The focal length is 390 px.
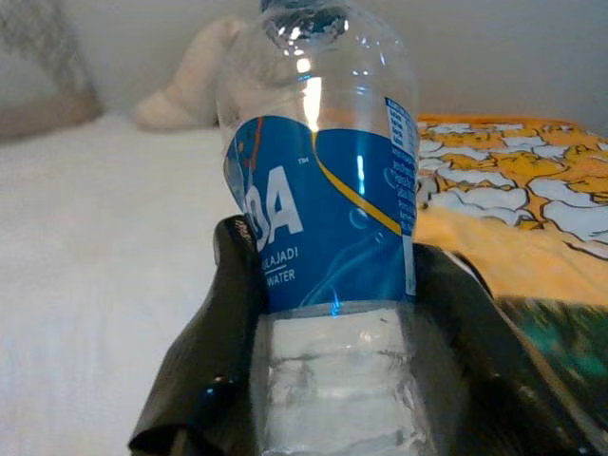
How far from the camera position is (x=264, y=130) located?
0.291ft

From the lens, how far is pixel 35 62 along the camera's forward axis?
3.587ft

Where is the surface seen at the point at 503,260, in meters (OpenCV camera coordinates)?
(0.189, 0.035, 0.363)

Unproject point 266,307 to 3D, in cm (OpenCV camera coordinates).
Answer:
(-0.7, 1.7, 7.8)

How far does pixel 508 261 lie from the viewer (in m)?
0.36

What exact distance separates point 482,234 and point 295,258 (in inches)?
14.75

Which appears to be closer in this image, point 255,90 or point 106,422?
point 255,90

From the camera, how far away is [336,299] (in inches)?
2.93

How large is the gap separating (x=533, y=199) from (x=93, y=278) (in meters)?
0.62

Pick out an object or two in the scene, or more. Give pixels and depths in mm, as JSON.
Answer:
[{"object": "blue label", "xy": [323, 218], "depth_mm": 78}]

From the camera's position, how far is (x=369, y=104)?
8.8cm

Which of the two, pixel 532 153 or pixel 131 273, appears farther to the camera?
pixel 532 153

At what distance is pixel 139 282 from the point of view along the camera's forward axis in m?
0.41

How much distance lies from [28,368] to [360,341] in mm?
332

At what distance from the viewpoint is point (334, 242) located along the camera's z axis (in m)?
0.08

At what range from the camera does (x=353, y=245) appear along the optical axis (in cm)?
7.6

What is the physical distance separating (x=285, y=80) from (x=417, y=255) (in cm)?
5.1

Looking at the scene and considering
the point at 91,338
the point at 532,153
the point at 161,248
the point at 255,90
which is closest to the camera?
the point at 255,90
